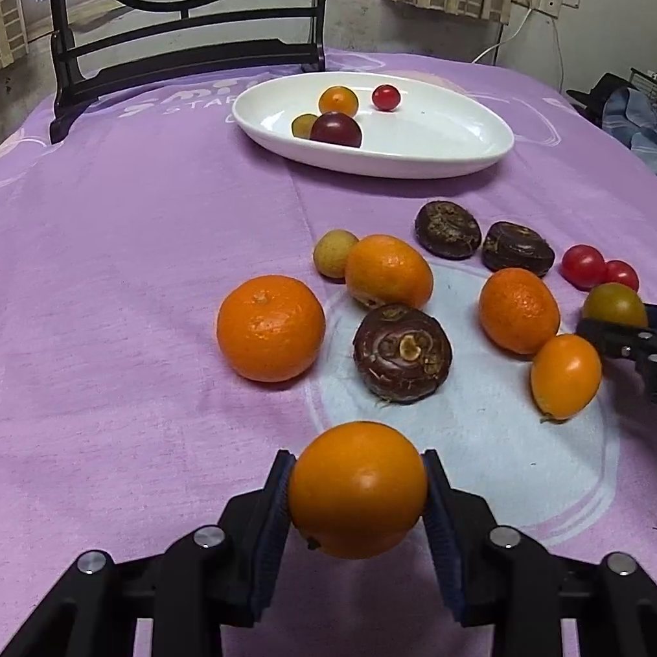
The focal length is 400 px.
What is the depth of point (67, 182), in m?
0.256
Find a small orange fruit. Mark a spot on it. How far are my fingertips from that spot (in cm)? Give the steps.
Where the fingertips would meet: pixel (354, 468), depth ≈ 13.1 cm
Small orange fruit: pixel (359, 480), depth ≈ 9.3 cm
Forward = object depth - fingertip depth = 9.3 - 13.1 = -3.8 cm
Right of the fingertips ≈ 0.1 cm
Down from the fingertips ≈ -0.7 cm
Total distance = √(forward² + right² + down²) = √((-3.8)² + 0.1² + (-0.7)²) = 3.9 cm
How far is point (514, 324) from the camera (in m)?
0.176
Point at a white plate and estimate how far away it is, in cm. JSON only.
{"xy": [438, 132], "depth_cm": 34.6}
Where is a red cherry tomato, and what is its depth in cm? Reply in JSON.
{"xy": [618, 272], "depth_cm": 21.9}
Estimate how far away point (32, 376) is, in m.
0.157
